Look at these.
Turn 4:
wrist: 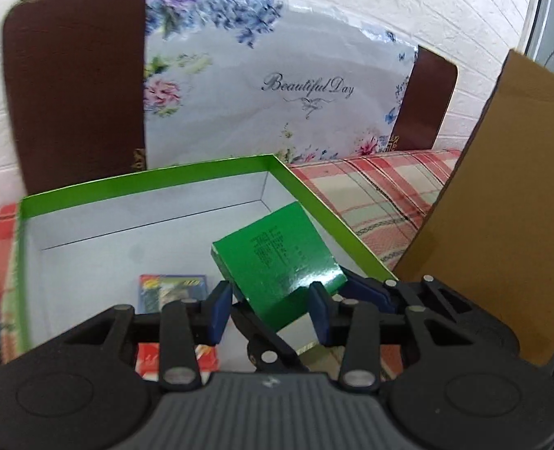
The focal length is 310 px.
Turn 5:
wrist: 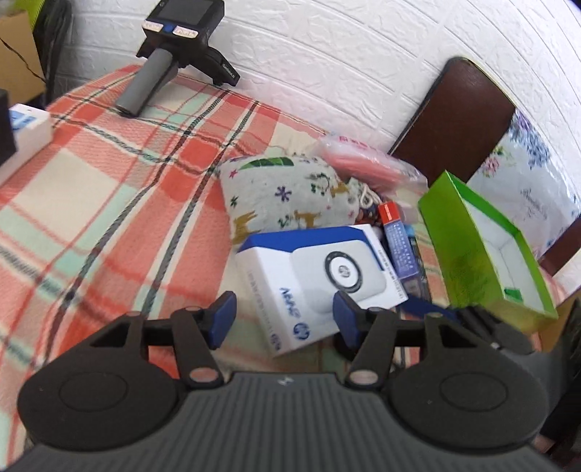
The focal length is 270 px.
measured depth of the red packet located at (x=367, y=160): 0.246 meters.
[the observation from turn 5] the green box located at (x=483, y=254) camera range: 0.233 meters.
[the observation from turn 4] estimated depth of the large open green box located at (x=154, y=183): 0.276 meters.
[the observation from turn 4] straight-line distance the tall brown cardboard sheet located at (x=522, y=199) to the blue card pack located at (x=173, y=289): 0.291 meters.
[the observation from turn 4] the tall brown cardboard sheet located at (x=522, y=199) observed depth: 0.181 meters.
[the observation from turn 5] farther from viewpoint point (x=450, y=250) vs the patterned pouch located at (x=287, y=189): Point (x=450, y=250).
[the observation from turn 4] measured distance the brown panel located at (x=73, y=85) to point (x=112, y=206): 0.145 meters.
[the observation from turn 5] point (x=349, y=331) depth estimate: 0.104 meters.
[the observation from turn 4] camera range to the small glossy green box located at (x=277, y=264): 0.149 meters.
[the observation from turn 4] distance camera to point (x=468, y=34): 0.530 meters.
